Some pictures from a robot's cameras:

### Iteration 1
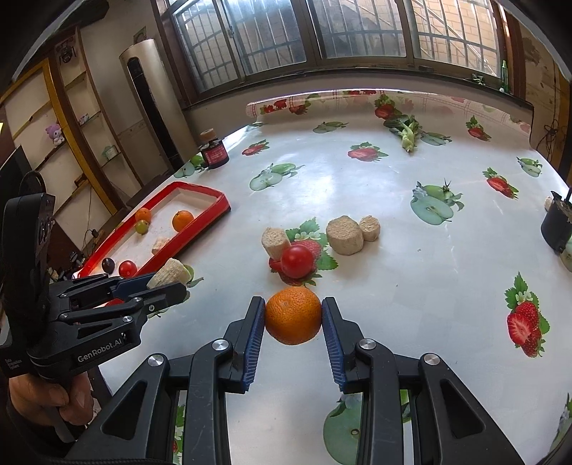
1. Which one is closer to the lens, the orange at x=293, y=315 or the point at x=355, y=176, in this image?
the orange at x=293, y=315
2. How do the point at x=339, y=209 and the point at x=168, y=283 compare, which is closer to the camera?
the point at x=168, y=283
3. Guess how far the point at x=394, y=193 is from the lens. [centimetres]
27.3 cm
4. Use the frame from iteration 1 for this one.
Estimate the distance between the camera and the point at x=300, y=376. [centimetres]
15.3 cm

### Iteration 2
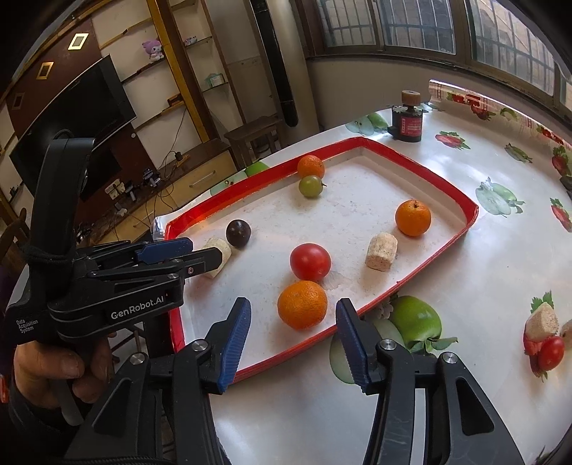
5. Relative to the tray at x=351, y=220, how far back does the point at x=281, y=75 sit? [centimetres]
118.5 cm
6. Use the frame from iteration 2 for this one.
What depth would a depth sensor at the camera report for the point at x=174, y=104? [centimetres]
138.8 cm

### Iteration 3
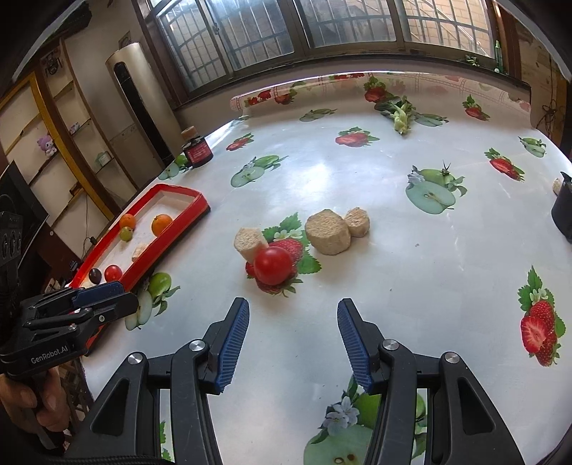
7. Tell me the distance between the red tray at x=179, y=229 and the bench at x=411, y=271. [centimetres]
27.0 cm
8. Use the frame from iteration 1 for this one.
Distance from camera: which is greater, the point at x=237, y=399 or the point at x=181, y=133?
the point at x=181, y=133
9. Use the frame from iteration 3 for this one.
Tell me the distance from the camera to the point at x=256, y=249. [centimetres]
19.0 cm
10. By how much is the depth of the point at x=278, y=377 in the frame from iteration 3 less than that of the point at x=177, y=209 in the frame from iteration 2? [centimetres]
143.9 cm
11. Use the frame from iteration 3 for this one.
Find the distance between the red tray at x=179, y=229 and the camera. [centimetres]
26.3 cm
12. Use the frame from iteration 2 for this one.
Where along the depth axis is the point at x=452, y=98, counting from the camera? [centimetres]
32.8 cm
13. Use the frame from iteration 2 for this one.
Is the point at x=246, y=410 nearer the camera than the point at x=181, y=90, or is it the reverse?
the point at x=246, y=410
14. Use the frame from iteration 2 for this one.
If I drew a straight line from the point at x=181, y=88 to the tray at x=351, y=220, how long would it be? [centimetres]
195.0 cm
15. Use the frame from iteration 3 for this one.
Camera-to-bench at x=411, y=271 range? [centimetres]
16.1 cm
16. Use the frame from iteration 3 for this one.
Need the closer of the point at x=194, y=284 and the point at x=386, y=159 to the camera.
the point at x=194, y=284
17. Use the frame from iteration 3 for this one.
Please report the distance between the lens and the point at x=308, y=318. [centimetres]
16.3 cm
